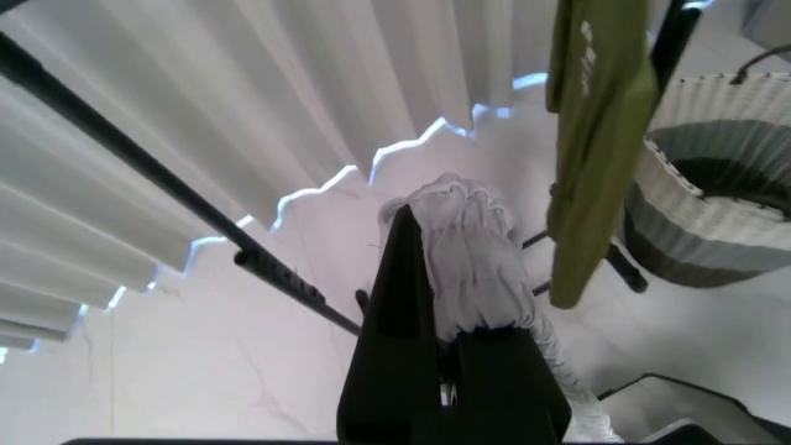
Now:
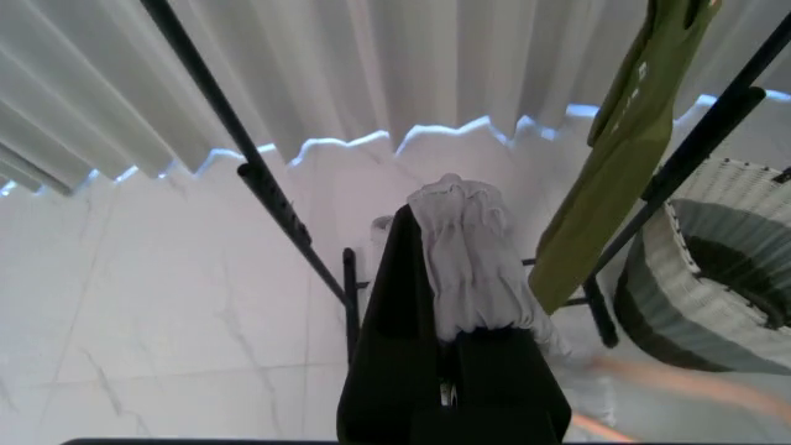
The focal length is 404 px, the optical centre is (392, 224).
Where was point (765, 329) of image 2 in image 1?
[784, 223]
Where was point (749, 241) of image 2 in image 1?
[730, 146]
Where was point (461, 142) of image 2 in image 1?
[427, 150]
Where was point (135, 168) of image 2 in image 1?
[122, 289]
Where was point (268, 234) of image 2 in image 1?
[276, 304]
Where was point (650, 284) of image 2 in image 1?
[658, 220]
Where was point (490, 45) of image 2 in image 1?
[421, 51]
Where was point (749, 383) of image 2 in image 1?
[783, 277]
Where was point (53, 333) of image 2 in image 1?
out of view
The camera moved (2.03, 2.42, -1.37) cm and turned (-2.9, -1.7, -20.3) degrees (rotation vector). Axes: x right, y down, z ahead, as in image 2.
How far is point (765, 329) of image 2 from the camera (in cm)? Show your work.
Same point in image 1: (784, 223)
Lens distortion: small
Without the rotation = (784, 223) rotated by (2.9, 1.7, 20.3) degrees = (784, 344)
Parallax in x = 784 - 765 = 19 px
Pixels from centre = 784 - 392 = 392 px
Depth = (focal length * move right - pixels from centre * move ahead) / parallax = (404 * 2.03 - 392 * (-1.37)) / 19 = (820.12 - (-537.04)) / 19 = 1357.16 / 19 = 71.4 cm
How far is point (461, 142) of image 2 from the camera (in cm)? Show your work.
Same point in image 1: (427, 150)
Lens distortion: small
Without the rotation = (427, 150) rotated by (2.9, 1.7, 20.3) degrees = (467, 148)
Parallax in x = 467 - 461 = 6 px, too small to triangulate
Depth ≈ 151.0 cm
